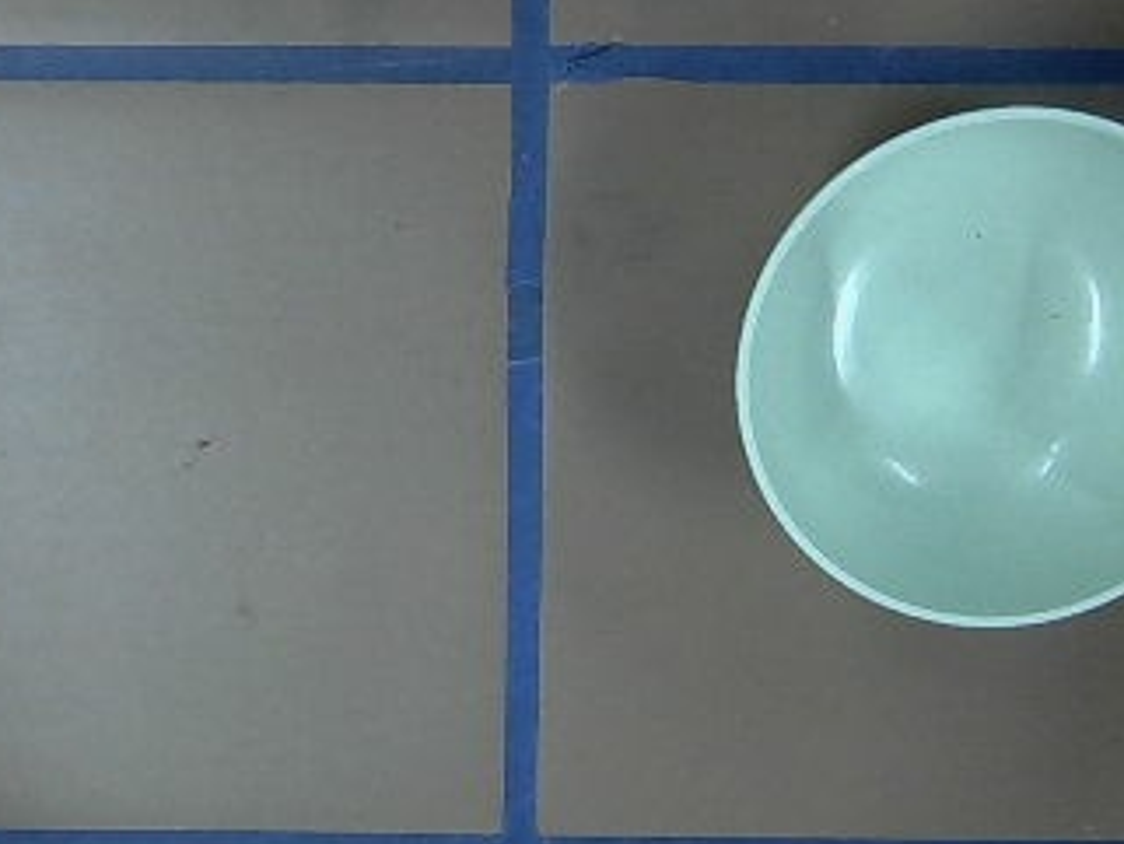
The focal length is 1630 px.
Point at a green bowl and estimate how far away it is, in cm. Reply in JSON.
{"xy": [1006, 355], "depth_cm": 45.7}
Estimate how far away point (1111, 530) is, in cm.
43.2
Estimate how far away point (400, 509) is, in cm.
47.5
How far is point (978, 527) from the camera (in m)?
0.446
